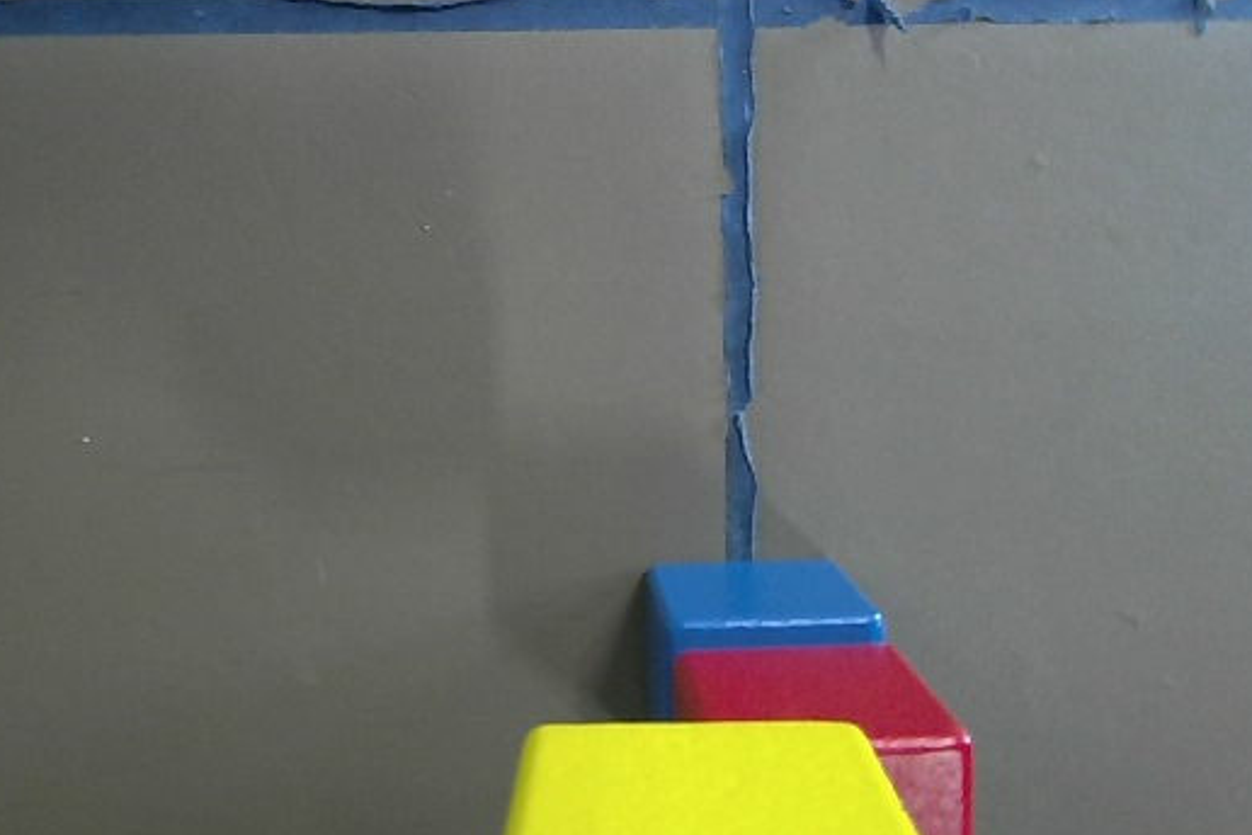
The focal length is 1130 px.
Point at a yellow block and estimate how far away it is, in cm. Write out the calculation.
Location: (753, 811)
Edge pixels: (510, 813), (903, 813)
Span in the image = 903 - 510 = 393 px
Actual span ~ 4.9 cm
Depth = focal length * actual span / span in the image = 1130 * 4.9 / 393 = 14.1 cm
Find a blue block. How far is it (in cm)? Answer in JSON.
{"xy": [784, 600], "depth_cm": 26.3}
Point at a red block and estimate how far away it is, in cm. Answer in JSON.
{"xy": [864, 685], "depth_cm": 23.2}
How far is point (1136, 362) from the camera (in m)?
0.304
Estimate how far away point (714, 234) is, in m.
0.293
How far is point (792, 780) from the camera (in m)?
0.148
